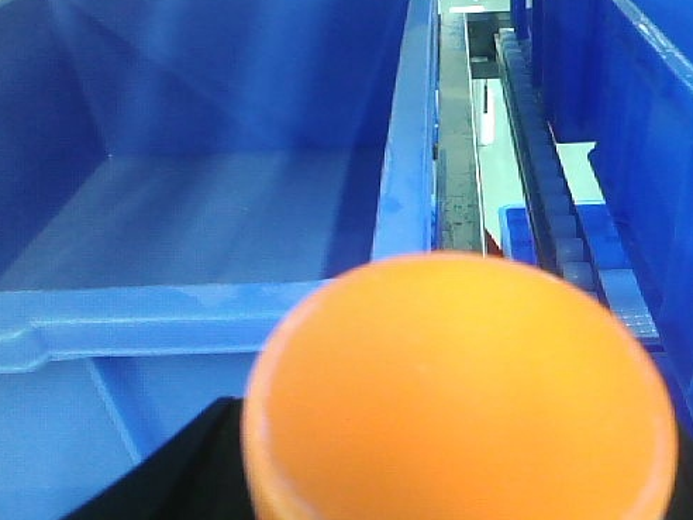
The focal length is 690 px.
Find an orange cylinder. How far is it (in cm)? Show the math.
Pixel: (457, 413)
Edge pixels: (241, 430), (675, 430)
Apparent size = 675 - 241 = 434 px
True size ≈ 4.6 cm
Depth = focal length · true size / apparent size = 690 · 4.6 / 434 = 7.3 cm
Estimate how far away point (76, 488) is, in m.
0.27
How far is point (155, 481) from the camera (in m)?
0.08
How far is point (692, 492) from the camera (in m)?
0.08
